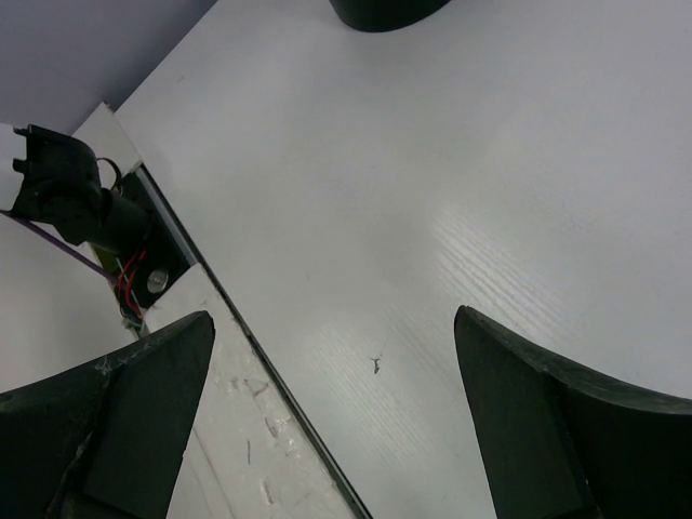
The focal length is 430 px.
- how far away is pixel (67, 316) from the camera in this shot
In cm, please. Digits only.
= 53.1
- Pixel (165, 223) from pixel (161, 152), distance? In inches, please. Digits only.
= 4.6
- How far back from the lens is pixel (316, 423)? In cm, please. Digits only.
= 33.8
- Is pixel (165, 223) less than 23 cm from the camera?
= no
